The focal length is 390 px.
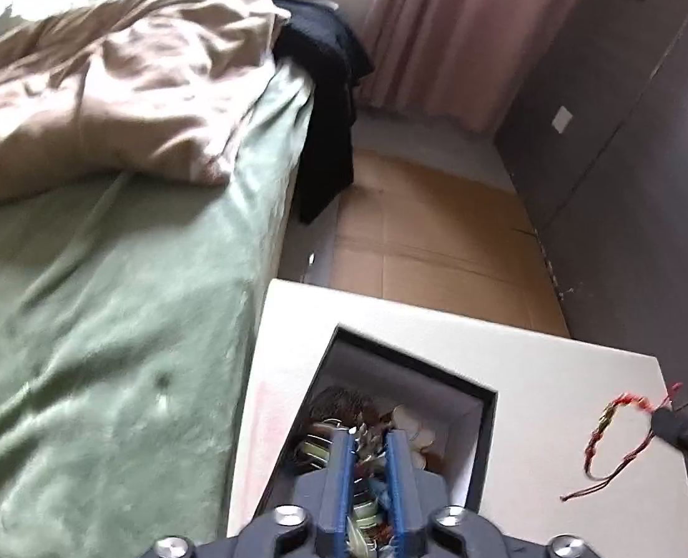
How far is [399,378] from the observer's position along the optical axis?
227 millimetres

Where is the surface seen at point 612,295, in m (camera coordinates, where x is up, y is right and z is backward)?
(-0.015, 0.689, -0.820)

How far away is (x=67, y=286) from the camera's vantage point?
10.00 inches

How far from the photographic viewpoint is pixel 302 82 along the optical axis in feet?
1.98

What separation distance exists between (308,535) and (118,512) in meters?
0.18

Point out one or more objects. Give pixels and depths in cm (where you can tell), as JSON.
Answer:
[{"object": "desk", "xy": [582, 370], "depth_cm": 31.0}, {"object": "open jewelry box", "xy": [480, 408], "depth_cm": 21.2}, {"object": "red woven bracelet", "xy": [610, 439]}]

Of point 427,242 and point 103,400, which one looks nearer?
point 103,400

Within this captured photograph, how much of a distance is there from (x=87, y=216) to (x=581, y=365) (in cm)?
48.8

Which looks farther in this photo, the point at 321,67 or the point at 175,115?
the point at 321,67

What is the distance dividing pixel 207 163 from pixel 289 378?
22.0 centimetres

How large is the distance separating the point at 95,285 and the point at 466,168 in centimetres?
140.5

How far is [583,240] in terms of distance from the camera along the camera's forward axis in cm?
97.4

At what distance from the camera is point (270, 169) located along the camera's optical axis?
1.367 ft

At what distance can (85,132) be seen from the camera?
0.28 meters

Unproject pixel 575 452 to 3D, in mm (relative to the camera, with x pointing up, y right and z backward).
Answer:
(-138, 193, -253)

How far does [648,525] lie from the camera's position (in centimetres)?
21.1

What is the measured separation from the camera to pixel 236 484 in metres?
0.20

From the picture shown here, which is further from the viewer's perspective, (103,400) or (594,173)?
(594,173)
